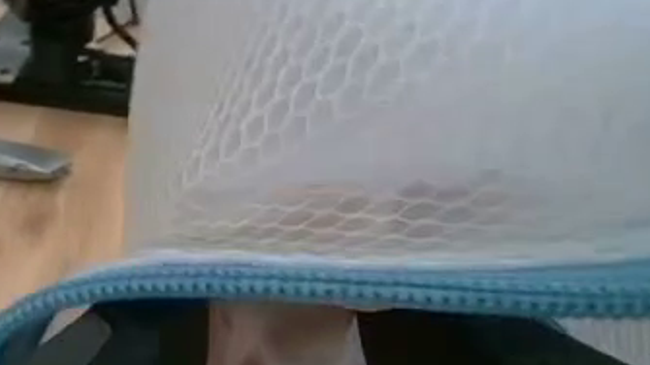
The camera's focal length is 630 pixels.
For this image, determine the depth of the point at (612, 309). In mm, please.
70mm
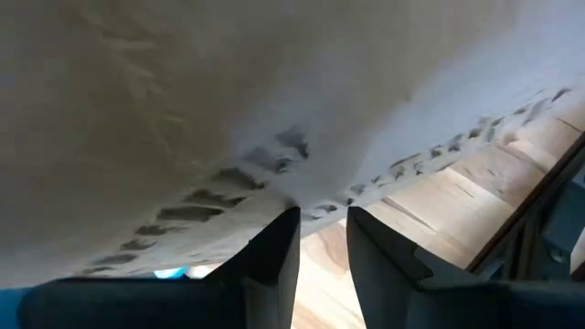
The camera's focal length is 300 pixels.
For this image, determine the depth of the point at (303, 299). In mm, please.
271mm
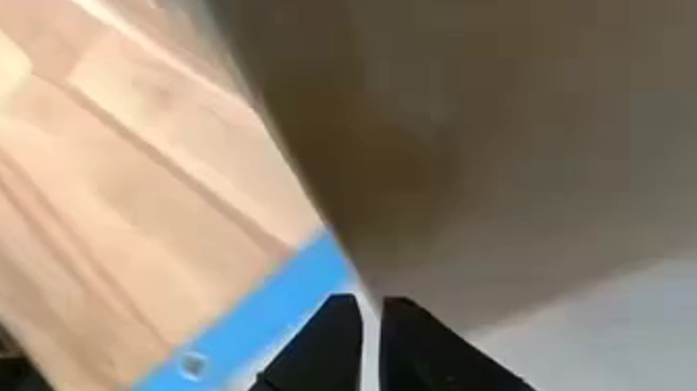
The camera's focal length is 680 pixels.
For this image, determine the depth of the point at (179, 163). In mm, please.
367mm
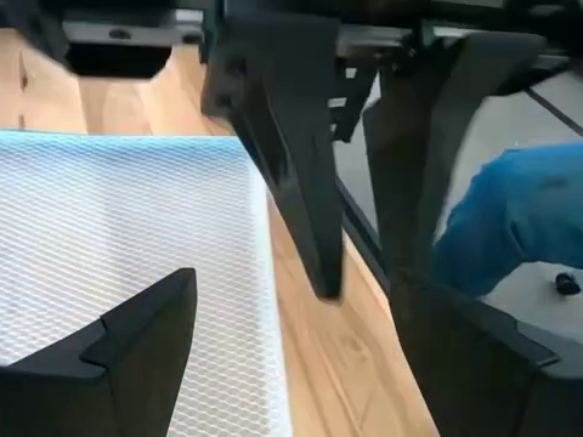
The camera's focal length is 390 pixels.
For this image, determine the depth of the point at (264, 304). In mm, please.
204mm
